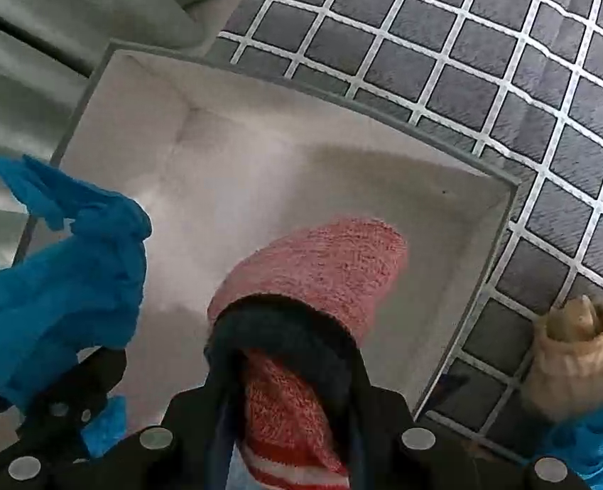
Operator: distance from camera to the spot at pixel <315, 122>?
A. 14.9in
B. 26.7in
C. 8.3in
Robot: C
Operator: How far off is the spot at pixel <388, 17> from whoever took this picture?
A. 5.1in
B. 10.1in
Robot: B
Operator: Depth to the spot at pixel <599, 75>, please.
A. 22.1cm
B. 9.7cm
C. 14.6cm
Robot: A
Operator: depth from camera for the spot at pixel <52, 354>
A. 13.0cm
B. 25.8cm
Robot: A
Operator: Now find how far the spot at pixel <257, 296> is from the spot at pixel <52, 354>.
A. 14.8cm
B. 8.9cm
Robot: B
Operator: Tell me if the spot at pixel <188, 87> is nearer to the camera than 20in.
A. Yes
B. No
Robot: A
